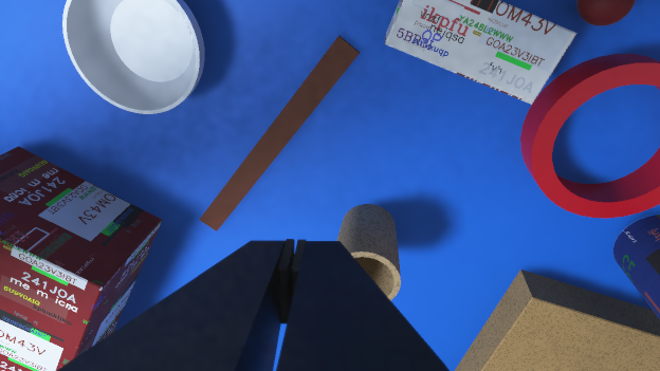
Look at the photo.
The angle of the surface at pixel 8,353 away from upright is 90 degrees.
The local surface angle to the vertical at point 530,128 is 0 degrees.
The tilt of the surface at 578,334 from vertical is 90 degrees.
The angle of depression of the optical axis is 60 degrees.
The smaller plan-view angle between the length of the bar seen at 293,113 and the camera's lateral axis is 53 degrees.
